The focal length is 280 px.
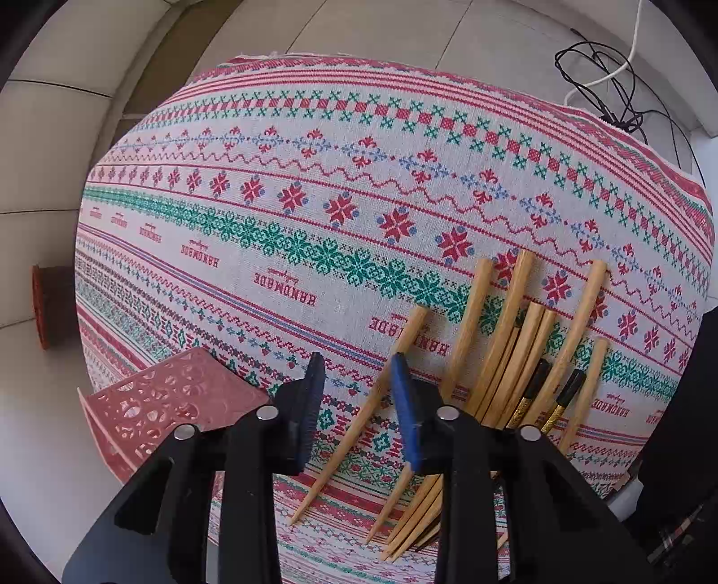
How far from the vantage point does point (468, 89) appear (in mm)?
106

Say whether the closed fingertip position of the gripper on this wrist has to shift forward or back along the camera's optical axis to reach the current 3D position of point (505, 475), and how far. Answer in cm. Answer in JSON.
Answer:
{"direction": "back", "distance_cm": 6.8}

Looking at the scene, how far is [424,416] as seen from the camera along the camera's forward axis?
0.079 m

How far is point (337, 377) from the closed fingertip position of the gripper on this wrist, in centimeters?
2.5

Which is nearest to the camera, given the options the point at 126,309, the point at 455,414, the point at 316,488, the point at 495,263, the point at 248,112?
the point at 455,414

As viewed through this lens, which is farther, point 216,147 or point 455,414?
point 216,147

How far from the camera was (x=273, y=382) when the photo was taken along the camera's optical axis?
0.162m

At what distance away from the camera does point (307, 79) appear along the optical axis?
0.412 ft

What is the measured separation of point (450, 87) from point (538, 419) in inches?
7.35

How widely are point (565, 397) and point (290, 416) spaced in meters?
0.138

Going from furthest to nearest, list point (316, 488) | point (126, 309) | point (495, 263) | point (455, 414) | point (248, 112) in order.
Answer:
1. point (126, 309)
2. point (316, 488)
3. point (248, 112)
4. point (495, 263)
5. point (455, 414)

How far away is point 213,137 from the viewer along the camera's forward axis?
149 mm

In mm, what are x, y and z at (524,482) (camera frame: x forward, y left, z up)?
(50, -43, -50)

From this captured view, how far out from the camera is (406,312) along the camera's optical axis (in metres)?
0.133

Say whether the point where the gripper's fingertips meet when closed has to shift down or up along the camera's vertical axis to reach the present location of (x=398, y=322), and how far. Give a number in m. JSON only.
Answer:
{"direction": "up", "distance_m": 0.020}

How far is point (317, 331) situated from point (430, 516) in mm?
150

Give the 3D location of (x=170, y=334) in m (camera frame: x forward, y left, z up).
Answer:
(0.186, 0.154, -0.033)

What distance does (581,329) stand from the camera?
0.344 feet

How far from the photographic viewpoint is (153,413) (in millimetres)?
103

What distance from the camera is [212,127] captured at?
148mm

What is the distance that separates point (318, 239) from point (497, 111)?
0.115 m

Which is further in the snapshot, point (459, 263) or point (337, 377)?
point (337, 377)

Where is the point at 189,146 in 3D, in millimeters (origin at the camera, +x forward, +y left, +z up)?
(156, 127, 110)

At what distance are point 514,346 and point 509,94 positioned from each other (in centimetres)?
13.3

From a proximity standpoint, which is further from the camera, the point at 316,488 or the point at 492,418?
the point at 316,488

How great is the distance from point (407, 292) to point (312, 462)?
0.135 metres

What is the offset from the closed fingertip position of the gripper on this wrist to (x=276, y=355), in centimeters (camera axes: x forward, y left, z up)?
(2.7, 4.9, -0.2)
